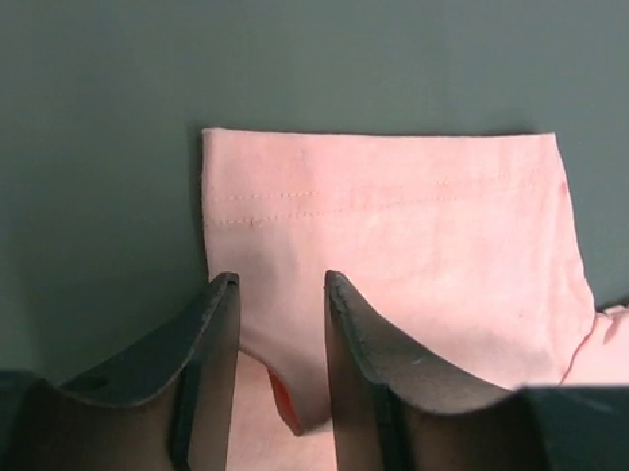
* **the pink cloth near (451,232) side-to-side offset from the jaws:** Right by 65 millimeters
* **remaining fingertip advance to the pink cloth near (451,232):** 44 millimeters
